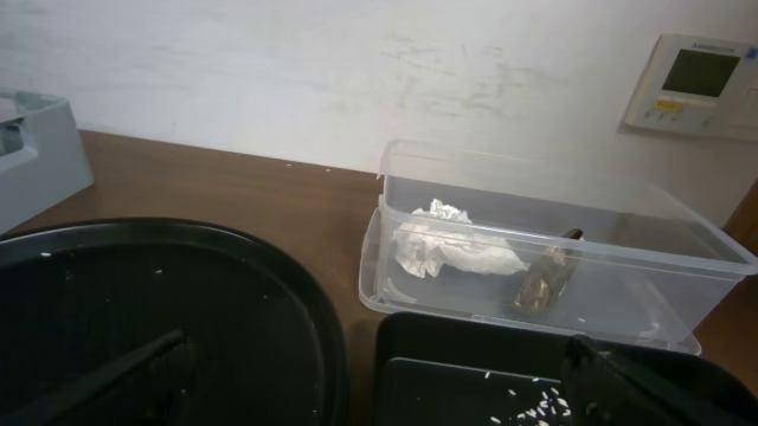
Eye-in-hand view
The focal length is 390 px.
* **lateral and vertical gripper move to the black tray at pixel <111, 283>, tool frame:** Left: 234 millimeters / down: 126 millimeters
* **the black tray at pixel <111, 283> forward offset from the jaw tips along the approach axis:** 206 millimeters
